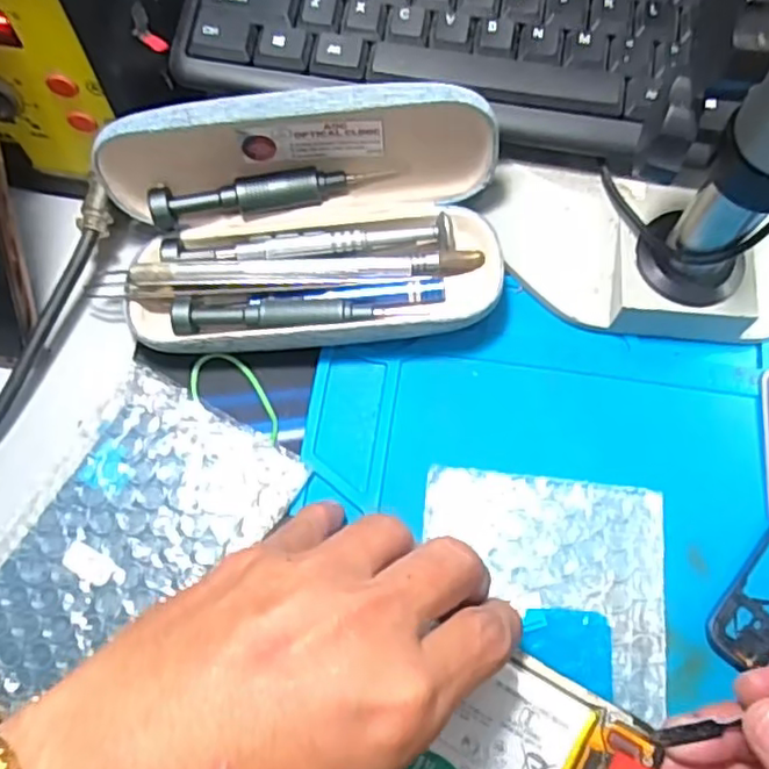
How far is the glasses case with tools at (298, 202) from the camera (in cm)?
29.6
